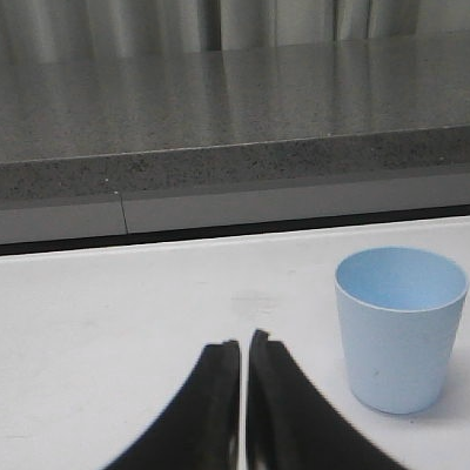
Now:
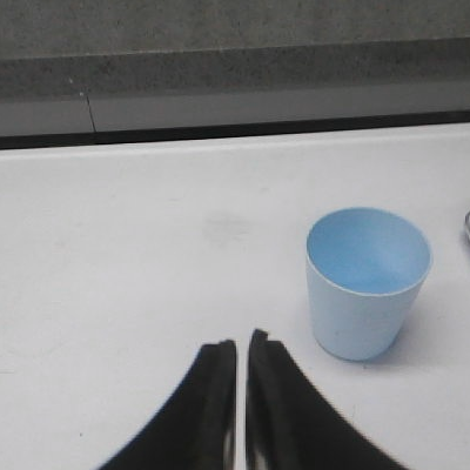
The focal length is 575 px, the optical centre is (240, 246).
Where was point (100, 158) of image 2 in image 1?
[130, 252]
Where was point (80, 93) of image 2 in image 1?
[115, 192]
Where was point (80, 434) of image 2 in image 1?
out of view
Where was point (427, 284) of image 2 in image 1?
out of view
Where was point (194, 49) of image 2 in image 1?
[220, 146]
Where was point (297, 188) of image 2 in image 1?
[325, 268]
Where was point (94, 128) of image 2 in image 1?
[127, 230]
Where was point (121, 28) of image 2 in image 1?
[154, 137]
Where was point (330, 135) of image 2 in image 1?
[354, 226]
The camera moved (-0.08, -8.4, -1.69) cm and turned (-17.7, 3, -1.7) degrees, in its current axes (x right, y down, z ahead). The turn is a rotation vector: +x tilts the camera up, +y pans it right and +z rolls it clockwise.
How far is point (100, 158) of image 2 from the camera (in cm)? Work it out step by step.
Same point in image 1: (130, 252)
Lens distortion: small
Corrected for the turn = (130, 252) rotated by (17.7, -3, 1.7) degrees = (95, 64)
Shift in y = 64 - 158 = -94 px
Pixels from centre = 64 - 246 = -182 px
Depth = (focal length · move down - pixels from centre · move ahead) / shift = (575 · (-8.4) - (-182) · (-1.69)) / (-94) = (-4830 - 307.58) / (-94) = -5137.58 / (-94) = 54.7 cm
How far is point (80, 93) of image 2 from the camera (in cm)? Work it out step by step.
Same point in image 1: (115, 192)
Lens distortion: small
Corrected for the turn = (115, 192) rotated by (17.7, -3, 1.7) degrees = (76, -6)
Shift in y = -6 - 93 = -99 px
Pixels from centre = -6 - 246 = -252 px
Depth = (focal length · move down - pixels from centre · move ahead) / shift = (575 · (-8.4) - (-252) · (-1.69)) / (-99) = (-4830 - 425.88) / (-99) = -5255.88 / (-99) = 53.1 cm
